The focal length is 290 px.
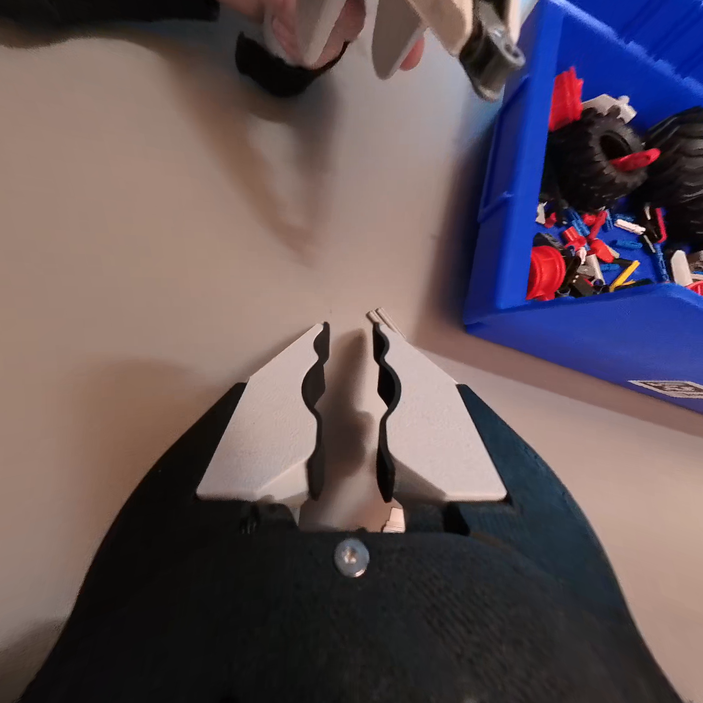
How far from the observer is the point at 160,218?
0.492ft

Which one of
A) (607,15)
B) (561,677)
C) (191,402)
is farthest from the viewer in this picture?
(607,15)

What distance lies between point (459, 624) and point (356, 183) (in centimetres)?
19.8

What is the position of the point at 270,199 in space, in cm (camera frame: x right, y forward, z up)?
(-4.5, 16.6, 8.5)

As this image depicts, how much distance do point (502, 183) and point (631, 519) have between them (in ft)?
0.739

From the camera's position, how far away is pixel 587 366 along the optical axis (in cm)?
17.8

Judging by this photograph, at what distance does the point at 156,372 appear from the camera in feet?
0.457

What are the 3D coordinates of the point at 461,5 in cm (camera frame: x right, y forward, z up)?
(2.3, 6.2, 7.2)

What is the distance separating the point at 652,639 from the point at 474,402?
9.43 inches

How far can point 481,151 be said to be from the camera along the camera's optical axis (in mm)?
209

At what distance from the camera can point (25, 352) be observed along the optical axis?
0.128 m

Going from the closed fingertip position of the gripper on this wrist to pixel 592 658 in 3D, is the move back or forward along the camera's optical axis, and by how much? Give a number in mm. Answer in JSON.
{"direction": "back", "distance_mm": 113}

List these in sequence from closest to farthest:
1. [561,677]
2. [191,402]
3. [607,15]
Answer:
[561,677], [191,402], [607,15]

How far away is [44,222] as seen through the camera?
0.451 feet

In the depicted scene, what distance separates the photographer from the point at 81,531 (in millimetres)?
124

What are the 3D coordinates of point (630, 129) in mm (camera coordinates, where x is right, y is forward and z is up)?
(185, 196, 148)

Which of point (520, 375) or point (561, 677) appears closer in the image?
point (561, 677)

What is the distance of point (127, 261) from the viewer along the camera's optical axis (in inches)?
5.65

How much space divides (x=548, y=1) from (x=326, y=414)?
0.266 meters

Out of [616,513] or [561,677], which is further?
[616,513]

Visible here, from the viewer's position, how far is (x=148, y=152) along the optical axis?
153mm

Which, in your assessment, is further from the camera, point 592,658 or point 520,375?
point 520,375

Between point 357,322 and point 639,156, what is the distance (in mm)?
203

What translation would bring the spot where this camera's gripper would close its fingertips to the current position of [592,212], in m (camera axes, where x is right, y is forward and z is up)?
(0.175, 0.062, 0.087)

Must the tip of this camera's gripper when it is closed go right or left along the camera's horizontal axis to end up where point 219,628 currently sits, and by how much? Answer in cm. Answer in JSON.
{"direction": "left", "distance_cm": 1.9}

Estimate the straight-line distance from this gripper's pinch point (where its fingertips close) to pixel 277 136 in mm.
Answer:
121

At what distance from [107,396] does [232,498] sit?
111 millimetres
